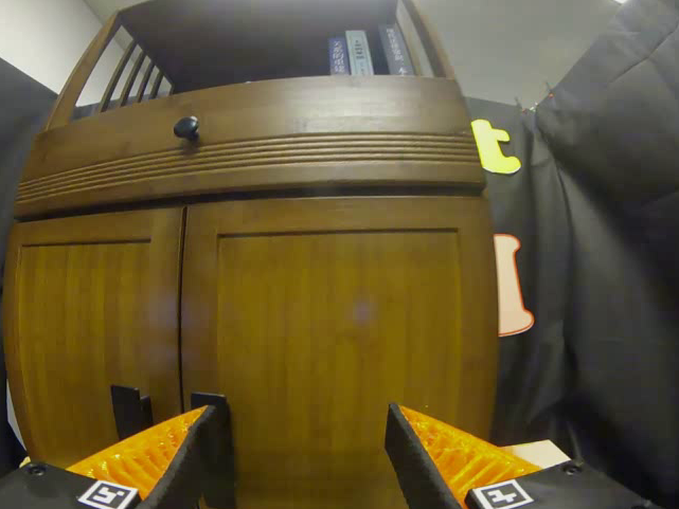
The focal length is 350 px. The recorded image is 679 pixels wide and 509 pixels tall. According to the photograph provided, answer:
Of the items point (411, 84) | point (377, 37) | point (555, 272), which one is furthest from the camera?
point (555, 272)

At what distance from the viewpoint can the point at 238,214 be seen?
10.95 inches

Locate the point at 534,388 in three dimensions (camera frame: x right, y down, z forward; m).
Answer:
(0.637, 0.471, 0.878)

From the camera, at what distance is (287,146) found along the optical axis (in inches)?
11.42

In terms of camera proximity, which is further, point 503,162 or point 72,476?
point 503,162

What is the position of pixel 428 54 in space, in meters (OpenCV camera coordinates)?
(0.127, -0.305, 0.373)

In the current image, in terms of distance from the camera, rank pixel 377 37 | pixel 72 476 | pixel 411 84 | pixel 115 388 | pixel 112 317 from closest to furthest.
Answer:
pixel 72 476, pixel 115 388, pixel 112 317, pixel 411 84, pixel 377 37

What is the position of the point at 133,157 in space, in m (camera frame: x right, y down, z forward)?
(-0.209, -0.118, 0.292)

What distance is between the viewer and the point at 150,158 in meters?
0.291

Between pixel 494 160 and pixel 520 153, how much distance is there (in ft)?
0.442

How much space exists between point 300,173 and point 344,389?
208mm

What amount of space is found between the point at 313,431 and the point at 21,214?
43.3cm

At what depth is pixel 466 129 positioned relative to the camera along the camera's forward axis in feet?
0.979

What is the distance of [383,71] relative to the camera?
477mm

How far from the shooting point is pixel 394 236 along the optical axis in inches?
10.76

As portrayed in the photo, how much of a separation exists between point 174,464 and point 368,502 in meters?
0.244

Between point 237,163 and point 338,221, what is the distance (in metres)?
0.110

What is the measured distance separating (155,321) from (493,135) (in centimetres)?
124.4

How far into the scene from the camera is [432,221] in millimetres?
275

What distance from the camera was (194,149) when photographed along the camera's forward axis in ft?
0.957

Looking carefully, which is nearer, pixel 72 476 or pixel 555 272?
pixel 72 476

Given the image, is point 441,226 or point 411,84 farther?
point 411,84

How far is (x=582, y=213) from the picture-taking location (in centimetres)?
86.2
